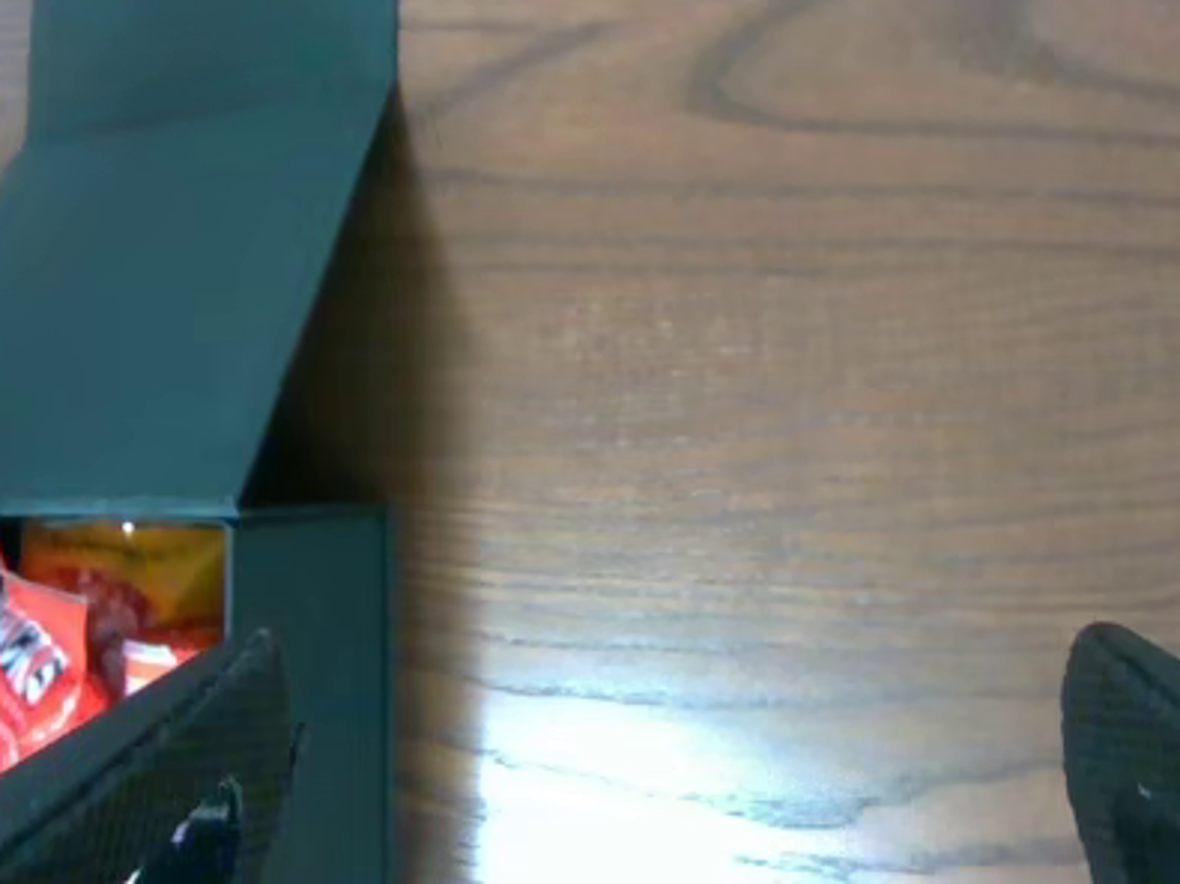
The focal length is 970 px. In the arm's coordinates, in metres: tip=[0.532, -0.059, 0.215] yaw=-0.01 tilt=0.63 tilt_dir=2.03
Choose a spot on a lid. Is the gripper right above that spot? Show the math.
Lid: at (79, 386)
Spot straight below the gripper: (893, 543)
Error right in the picture: about -0.272 m
Error up in the picture: about 0.050 m
Picture right, in the arm's axes = (cos(yaw), sin(yaw)) = (cos(-0.01), sin(-0.01)) = (1.000, -0.010)
Picture up, in the arm's axes = (-sin(yaw), cos(yaw)) = (0.010, 1.000)
Move = error right * picture right + error up * picture up = -0.272 * (1.000, -0.010) + 0.050 * (0.010, 1.000) = (-0.272, 0.053) m
Target = tip + move = (0.532, -0.059) + (-0.272, 0.053) = (0.260, -0.006) m
Distance to move = sqrt((-0.272)^2 + 0.053^2) = 0.277 m
Lined up (within 0.02 m)? 0.277 >= 0.02, so no
